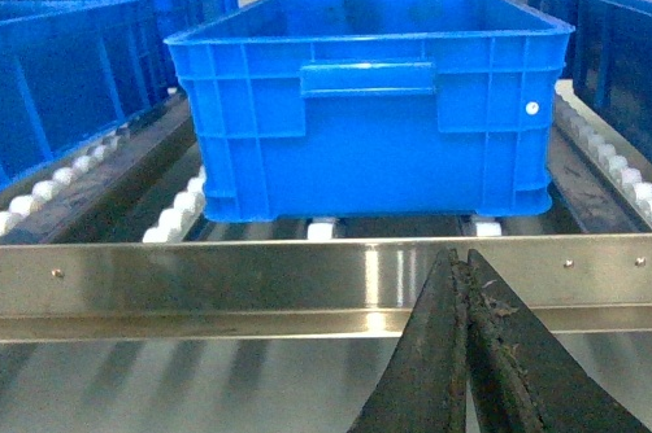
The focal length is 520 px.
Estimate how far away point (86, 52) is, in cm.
63.9
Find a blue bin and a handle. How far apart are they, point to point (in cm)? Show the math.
Blue bin: pixel (355, 100), depth ≈ 39.8 cm
Handle: pixel (407, 78), depth ≈ 38.1 cm
Gap across the image ≈ 4.2 cm
Depth gap = 39.8 - 38.1 = 1.7 cm
Straight-line distance = sqrt(gap across the image^2 + depth gap^2) = sqrt(4.2^2 + 1.7^2) = 4.5 cm
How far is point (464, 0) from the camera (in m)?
0.785
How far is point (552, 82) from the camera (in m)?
0.403
